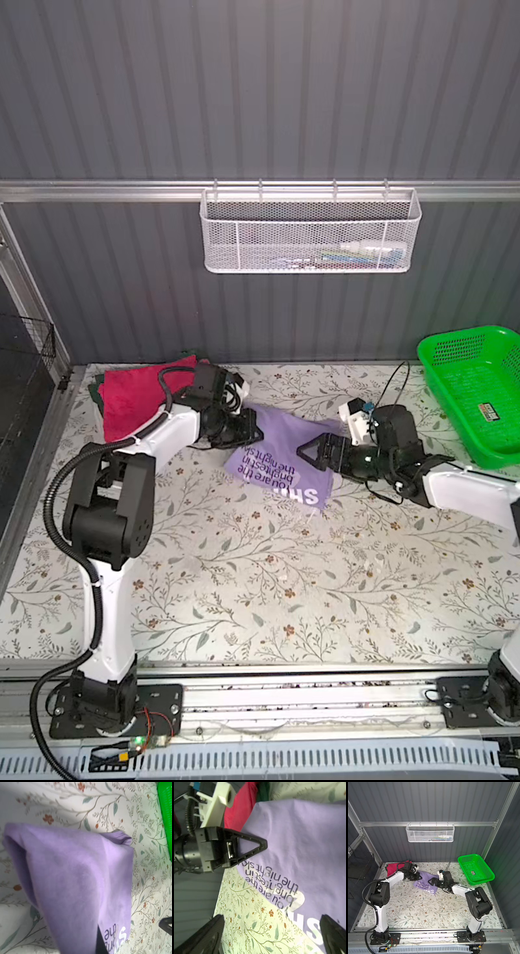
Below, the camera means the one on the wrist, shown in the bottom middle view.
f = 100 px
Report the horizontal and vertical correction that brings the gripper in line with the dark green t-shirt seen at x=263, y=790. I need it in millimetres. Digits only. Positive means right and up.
[-21, 137]
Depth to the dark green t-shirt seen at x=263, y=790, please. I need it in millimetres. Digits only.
313
